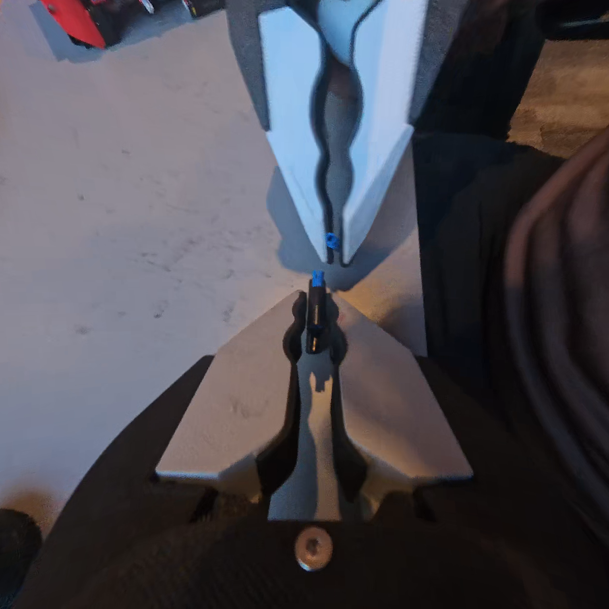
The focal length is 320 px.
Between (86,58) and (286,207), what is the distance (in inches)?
8.55

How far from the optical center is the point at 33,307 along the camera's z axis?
0.616 ft

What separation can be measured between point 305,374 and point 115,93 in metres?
0.253

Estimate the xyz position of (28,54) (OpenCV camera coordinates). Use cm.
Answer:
(-21.9, -19.7, 27.8)

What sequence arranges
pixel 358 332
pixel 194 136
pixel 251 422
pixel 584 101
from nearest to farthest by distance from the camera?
pixel 251 422, pixel 358 332, pixel 194 136, pixel 584 101

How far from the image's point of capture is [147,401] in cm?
16.2

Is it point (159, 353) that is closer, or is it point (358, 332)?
point (358, 332)

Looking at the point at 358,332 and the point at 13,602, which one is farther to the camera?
the point at 13,602

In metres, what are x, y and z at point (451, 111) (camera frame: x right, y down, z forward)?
(0.367, -0.478, 0.820)

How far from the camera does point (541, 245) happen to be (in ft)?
0.697

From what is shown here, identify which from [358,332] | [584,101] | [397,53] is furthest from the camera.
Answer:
[584,101]

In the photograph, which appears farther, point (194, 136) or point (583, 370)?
point (194, 136)

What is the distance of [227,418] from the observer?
7.5cm

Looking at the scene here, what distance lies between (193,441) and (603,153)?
0.287 meters

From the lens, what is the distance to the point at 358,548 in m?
0.047

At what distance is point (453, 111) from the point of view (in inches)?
32.32

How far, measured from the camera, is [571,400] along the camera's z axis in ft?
0.564

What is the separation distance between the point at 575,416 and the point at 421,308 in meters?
0.109

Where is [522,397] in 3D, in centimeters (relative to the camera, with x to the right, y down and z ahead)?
(15.0, 6.4, 21.0)

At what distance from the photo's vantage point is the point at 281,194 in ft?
0.675

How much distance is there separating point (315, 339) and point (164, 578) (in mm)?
106

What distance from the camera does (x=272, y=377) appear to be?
8.6cm

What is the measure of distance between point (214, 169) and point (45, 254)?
0.375 feet
